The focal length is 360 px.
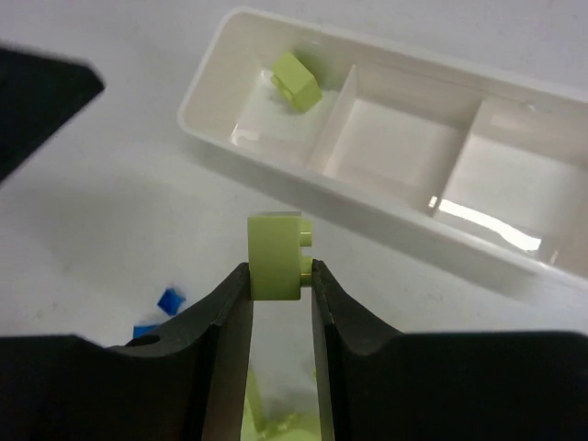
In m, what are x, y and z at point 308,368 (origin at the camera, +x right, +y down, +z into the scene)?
(0.009, 0.106, 0.263)

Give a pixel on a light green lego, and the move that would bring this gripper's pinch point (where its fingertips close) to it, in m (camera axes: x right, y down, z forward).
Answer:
(276, 255), offset (-0.002, -0.007, -0.016)

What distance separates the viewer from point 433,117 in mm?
260

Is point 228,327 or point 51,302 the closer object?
point 228,327

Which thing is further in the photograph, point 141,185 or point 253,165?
point 141,185

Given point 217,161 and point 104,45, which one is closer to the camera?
point 217,161

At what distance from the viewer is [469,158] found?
0.252m

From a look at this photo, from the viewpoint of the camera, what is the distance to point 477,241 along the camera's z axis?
0.190 meters

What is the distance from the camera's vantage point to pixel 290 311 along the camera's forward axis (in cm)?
27.2

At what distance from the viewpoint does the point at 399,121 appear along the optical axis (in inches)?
10.57

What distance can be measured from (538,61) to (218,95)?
233 mm

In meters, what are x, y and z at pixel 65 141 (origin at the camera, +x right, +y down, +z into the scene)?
(-0.227, -0.081, 0.355)

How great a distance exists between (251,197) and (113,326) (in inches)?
6.45

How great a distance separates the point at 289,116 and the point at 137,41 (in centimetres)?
18.3

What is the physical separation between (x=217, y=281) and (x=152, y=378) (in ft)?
0.818

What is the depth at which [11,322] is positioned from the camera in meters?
0.338

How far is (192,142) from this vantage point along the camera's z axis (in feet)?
1.039

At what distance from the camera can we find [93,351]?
3.7 cm
